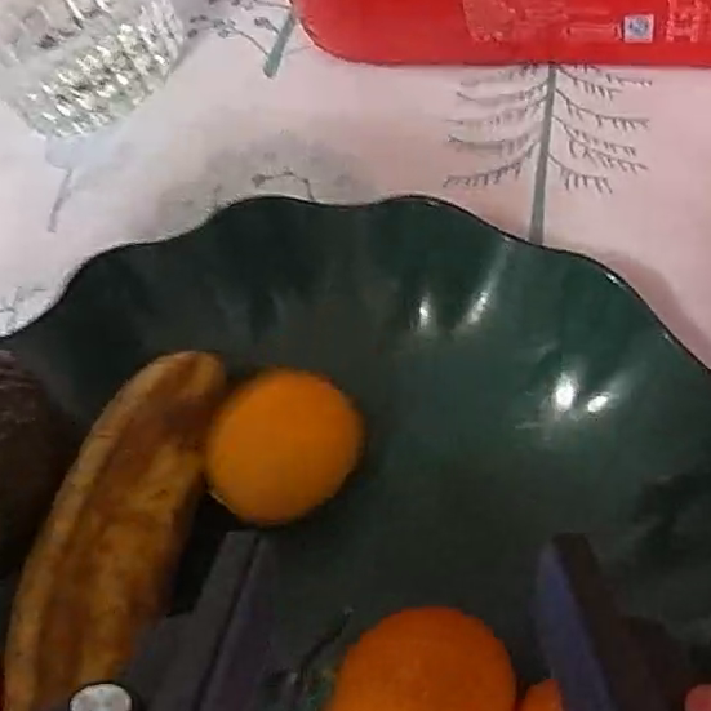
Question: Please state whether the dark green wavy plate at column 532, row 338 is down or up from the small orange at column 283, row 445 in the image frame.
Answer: Up.

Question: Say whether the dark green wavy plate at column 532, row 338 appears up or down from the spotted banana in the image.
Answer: Up.

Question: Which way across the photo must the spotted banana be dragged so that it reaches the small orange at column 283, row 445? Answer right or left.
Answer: Right.

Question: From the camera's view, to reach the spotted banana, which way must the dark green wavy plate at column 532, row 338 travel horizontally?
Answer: Left.

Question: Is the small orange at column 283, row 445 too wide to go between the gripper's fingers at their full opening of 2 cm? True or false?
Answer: True.

